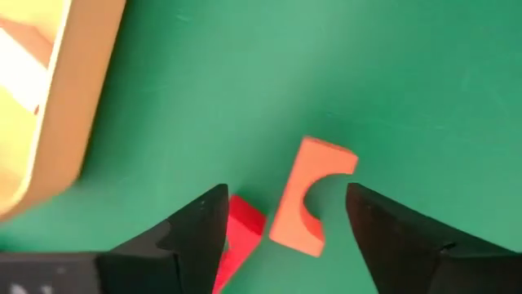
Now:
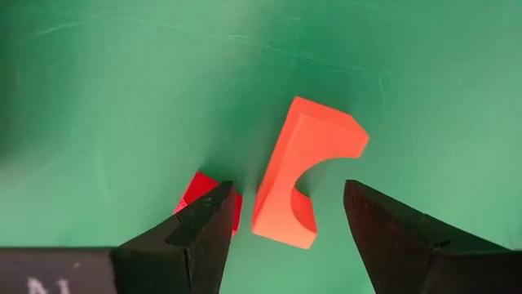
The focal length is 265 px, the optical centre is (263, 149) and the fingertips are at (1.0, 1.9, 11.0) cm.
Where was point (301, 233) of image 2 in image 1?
[309, 240]
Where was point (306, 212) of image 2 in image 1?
[314, 224]
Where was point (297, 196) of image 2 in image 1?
[305, 210]
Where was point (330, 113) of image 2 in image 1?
[331, 144]
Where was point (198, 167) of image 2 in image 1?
[234, 190]
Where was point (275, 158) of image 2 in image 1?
[289, 180]
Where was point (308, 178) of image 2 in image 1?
[318, 202]
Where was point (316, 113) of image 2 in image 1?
[318, 142]
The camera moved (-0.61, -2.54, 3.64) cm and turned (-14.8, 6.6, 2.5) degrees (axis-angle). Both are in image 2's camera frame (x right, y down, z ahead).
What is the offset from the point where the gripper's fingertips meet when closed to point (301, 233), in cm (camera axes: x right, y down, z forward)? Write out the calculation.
In image 1: (309, 240)
Lens distortion: small
Corrected for the turn = (309, 240) rotated by (14.8, -6.6, -2.5) degrees = (279, 166)
Shift in y = 166 − 233 = -67 px
Pixels from centre = 166 − 149 = 17 px
Depth = (focal length × move down − pixels from centre × move ahead) ÷ shift = (265 × (-2.54) − 17 × 3.64) ÷ (-67) = (-673.1 − 61.88) ÷ (-67) = -734.98 ÷ (-67) = 11.0 cm
Right of the camera = (x − centre x) × depth ÷ focal length = (301 − 263) × 11.0 ÷ 265 = 1.6 cm
Down from the camera = (y − centre y) × depth ÷ focal length = (233 − 149) × 11.0 ÷ 265 = 3.5 cm
Offset = (right, down, depth) − fingertips = (1.6, 3.5, 11.0) − (1.0, 1.9, 11.0) = (0.6, 1.6, 0.0) cm
Between the fingers? maybe
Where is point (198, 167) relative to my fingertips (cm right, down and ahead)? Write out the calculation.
In image 1: (234, 190)
Lens distortion: small
Corrected for the turn = (234, 190) rotated by (14.8, -6.6, -2.5) degrees = (203, 123)
Shift in y = 123 − 167 = -44 px
Pixels from centre = 123 − 149 = -26 px
Depth = (focal length × move down − pixels from centre × move ahead) ÷ shift = (265 × (-2.54) − (-26) × 3.64) ÷ (-44) = (-673.1 − (-94.64)) ÷ (-44) = -578.46 ÷ (-44) = 13.1 cm
Right of the camera = (x − centre x) × depth ÷ focal length = (198 − 263) × 13.1 ÷ 265 = -3.2 cm
Down from the camera = (y − centre y) × depth ÷ focal length = (167 − 149) × 13.1 ÷ 265 = 0.9 cm
Offset = (right, down, depth) − fingertips = (-3.2, 0.9, 13.1) − (1.0, 1.9, 11.0) = (-4.2, -1.0, 2.1) cm
Between the fingers? no
